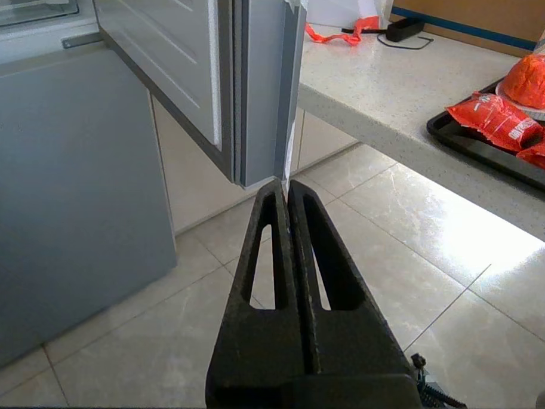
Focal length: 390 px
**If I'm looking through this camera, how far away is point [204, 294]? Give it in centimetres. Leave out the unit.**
118.8

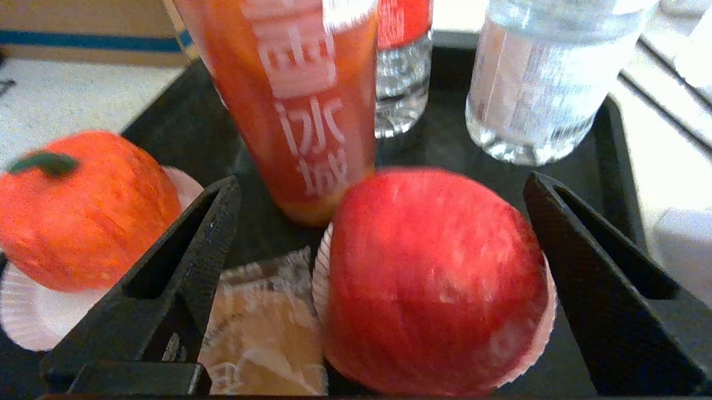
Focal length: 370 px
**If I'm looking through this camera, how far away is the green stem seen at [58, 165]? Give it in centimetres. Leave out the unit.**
16.6

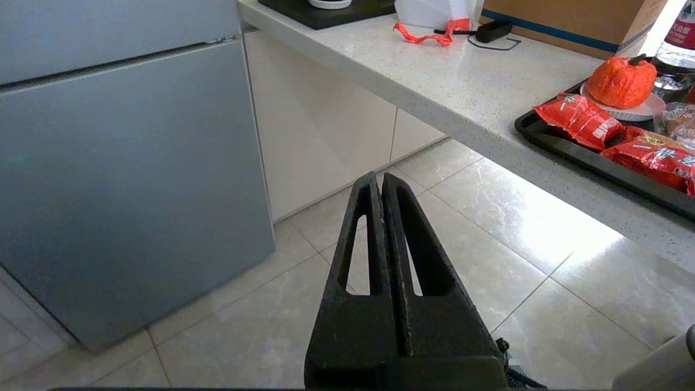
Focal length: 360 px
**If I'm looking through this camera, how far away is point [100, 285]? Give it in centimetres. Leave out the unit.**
91.0

